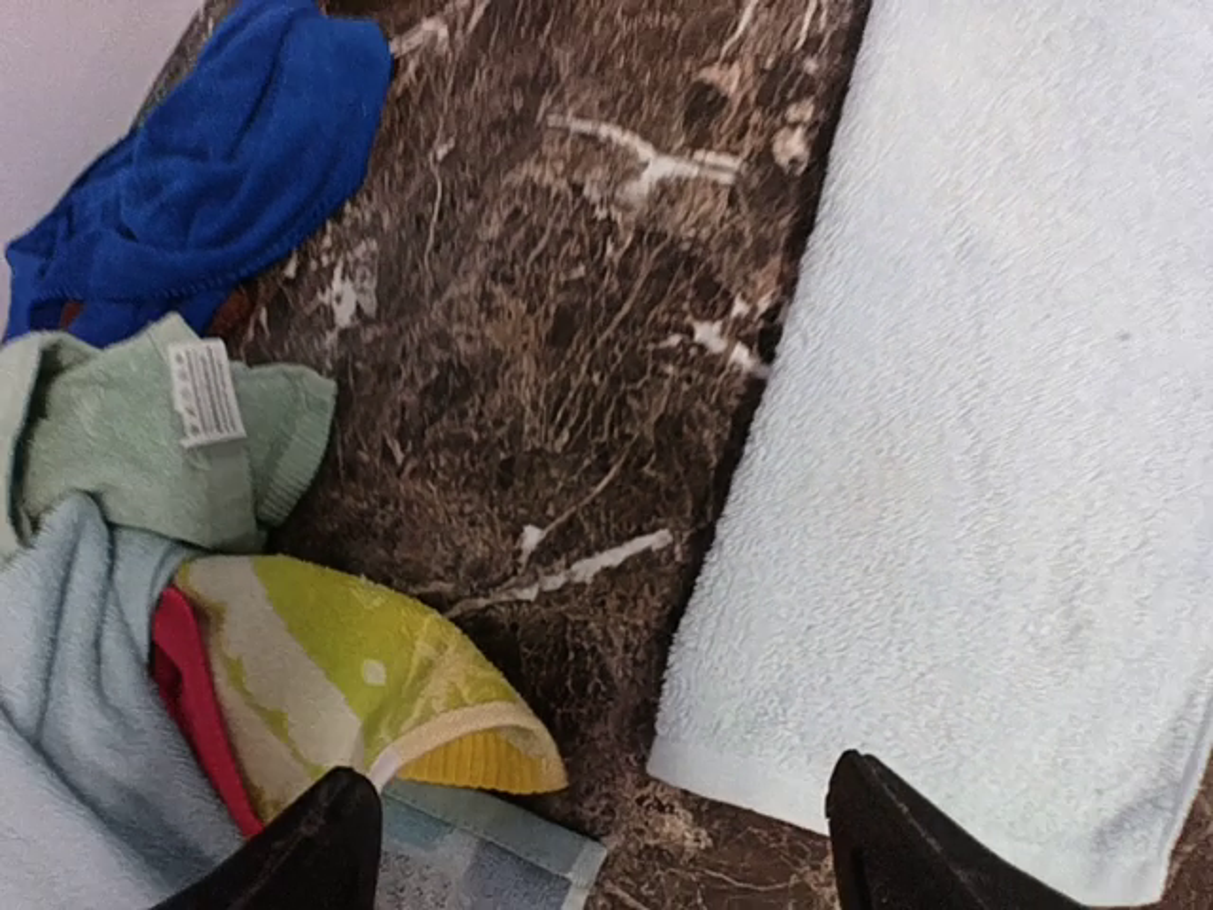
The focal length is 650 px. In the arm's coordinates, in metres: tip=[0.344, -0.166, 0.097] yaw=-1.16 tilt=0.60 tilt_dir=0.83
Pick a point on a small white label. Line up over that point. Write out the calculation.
Small white label: at (203, 393)
Going straight down, the gripper lands at: (685, 683)
Error right in the image ≈ -0.122 m
Error up in the image ≈ 0.080 m
Image right, in the arm's axes = (cos(yaw), sin(yaw)) = (cos(-1.16), sin(-1.16)) = (0.399, -0.917)
Image up, in the arm's axes = (-sin(yaw), cos(yaw)) = (0.917, 0.399)
Move = error right × image right + error up × image up = -0.122 × (0.399, -0.917) + 0.080 × (0.917, 0.399) = (0.025, 0.144) m
Target = tip + move = (0.344, -0.166) + (0.025, 0.144) = (0.369, -0.022) m
Distance to move = √(0.025² + 0.144²) = 0.146 m
Already lined up (within 0.02 m)? 0.146 ≥ 0.02, so no
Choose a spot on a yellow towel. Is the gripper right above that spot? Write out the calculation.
Yellow towel: at (338, 672)
Going straight down, the gripper lands at: (685, 683)
Error right in the image ≈ -0.100 m
Error up in the image ≈ 0.001 m
Image right, in the arm's axes = (cos(yaw), sin(yaw)) = (cos(-1.16), sin(-1.16)) = (0.399, -0.917)
Image up, in the arm's axes = (-sin(yaw), cos(yaw)) = (0.917, 0.399)
Move = error right × image right + error up × image up = -0.100 × (0.399, -0.917) + 0.001 × (0.917, 0.399) = (-0.039, 0.092) m
Target = tip + move = (0.344, -0.166) + (-0.039, 0.092) = (0.305, -0.074) m
Distance to move = √((-0.039)² + 0.092²) = 0.100 m
Lined up (within 0.02 m)? 0.100 ≥ 0.02, so no
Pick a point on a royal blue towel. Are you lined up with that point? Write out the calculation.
Royal blue towel: at (254, 150)
Going straight down, the gripper lands at: (685, 683)
Error right in the image ≈ -0.148 m
Error up in the image ≈ 0.184 m
Image right, in the arm's axes = (cos(yaw), sin(yaw)) = (cos(-1.16), sin(-1.16)) = (0.399, -0.917)
Image up, in the arm's axes = (-sin(yaw), cos(yaw)) = (0.917, 0.399)
Move = error right × image right + error up × image up = -0.148 × (0.399, -0.917) + 0.184 × (0.917, 0.399) = (0.110, 0.209) m
Target = tip + move = (0.344, -0.166) + (0.110, 0.209) = (0.454, 0.043) m
Distance to move = √(0.110² + 0.209²) = 0.236 m
Lined up (within 0.02 m)? 0.236 ≥ 0.02, so no
